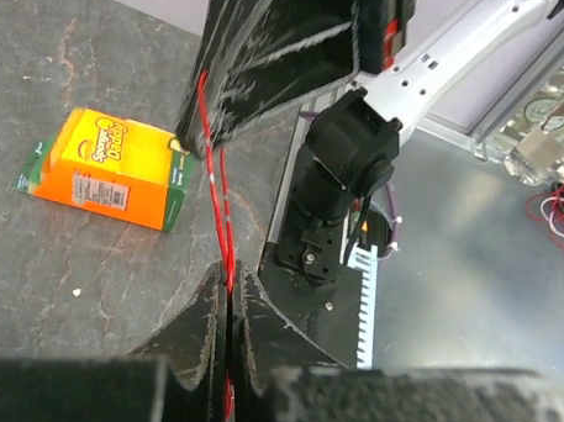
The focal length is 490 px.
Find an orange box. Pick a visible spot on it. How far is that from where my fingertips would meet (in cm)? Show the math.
Where the fingertips would meet: at (229, 275), depth ≈ 14.9 cm
Orange box: at (121, 168), depth ≈ 43.1 cm
Forward = object depth - fingertip depth = 43.1 - 14.9 = 28.2 cm
Right of the fingertips ≈ -10.1 cm
Down from the fingertips ≈ -5.8 cm
Distance = sqrt(forward^2 + right^2 + down^2) = sqrt(28.2^2 + (-10.1)^2 + (-5.8)^2) = 30.5 cm
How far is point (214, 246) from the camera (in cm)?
49.5
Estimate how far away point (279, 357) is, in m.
0.08
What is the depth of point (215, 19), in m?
0.18
